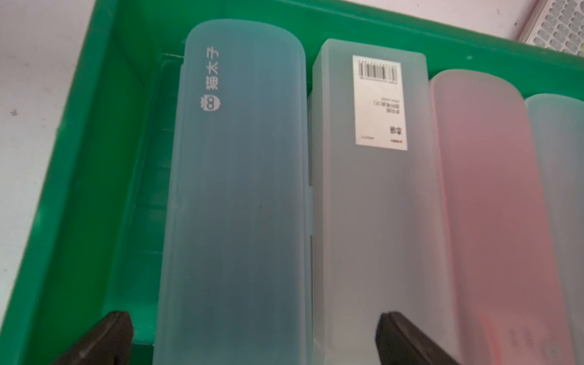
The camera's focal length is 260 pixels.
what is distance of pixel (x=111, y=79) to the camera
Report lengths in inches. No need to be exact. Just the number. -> 5
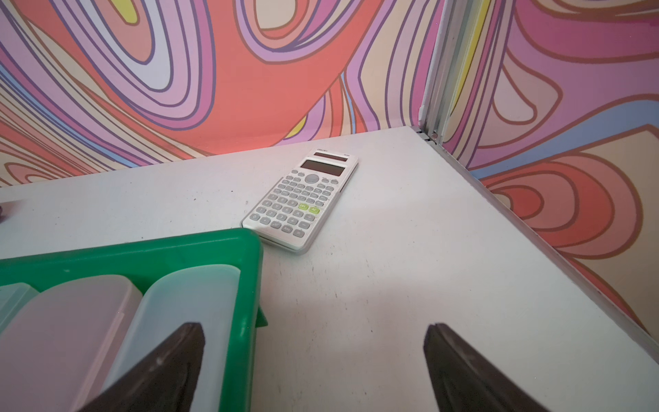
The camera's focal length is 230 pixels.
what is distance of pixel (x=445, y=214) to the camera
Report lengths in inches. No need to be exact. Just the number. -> 10
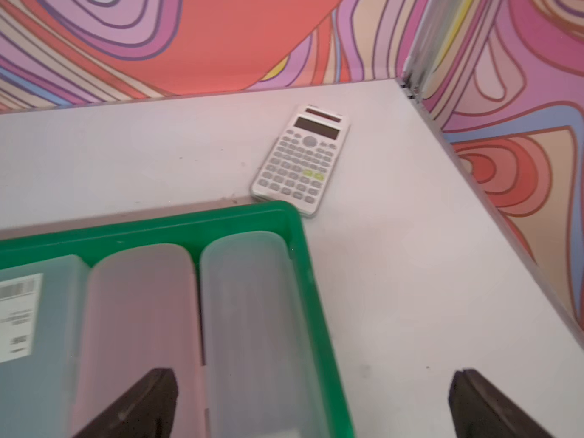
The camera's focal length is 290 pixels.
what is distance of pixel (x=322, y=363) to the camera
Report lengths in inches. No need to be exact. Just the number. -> 8
